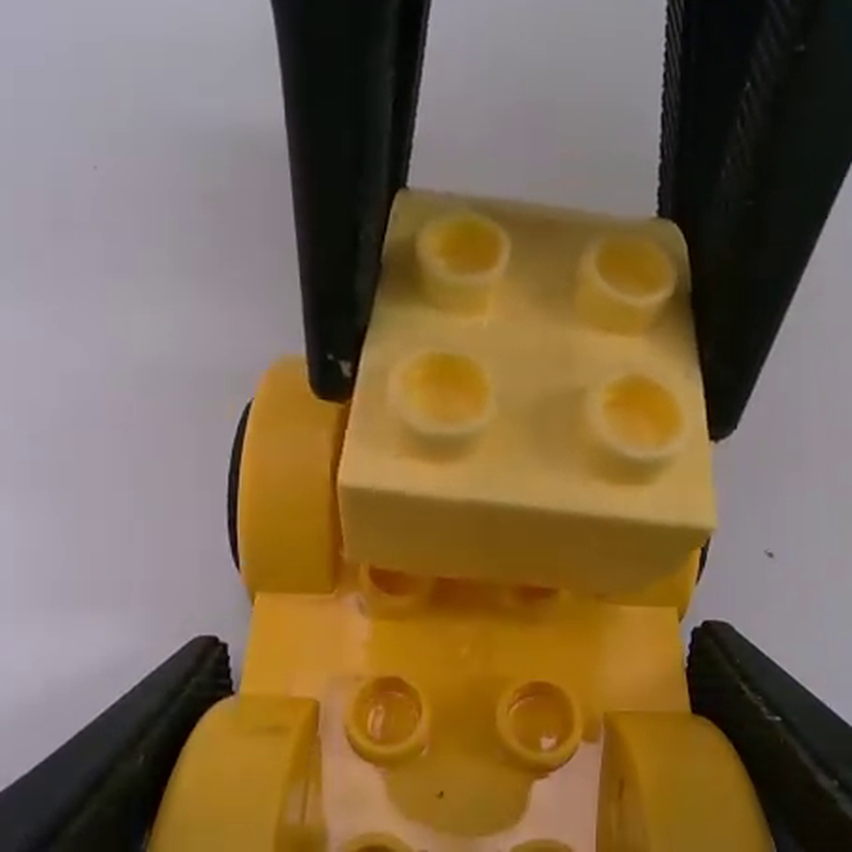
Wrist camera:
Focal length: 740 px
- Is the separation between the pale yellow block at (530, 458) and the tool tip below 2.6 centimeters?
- No.
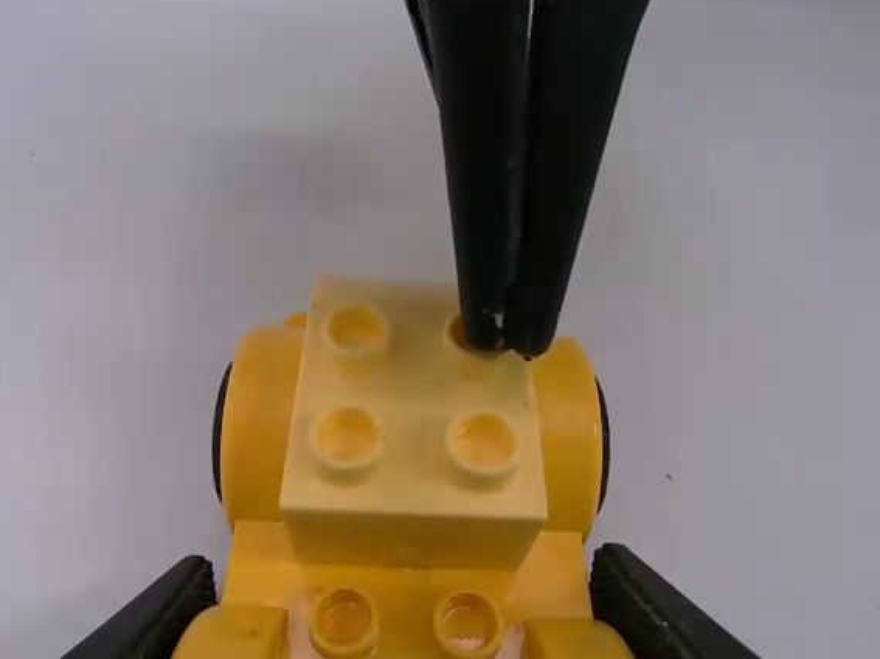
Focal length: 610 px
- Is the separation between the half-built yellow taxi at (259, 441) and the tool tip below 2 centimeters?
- No.
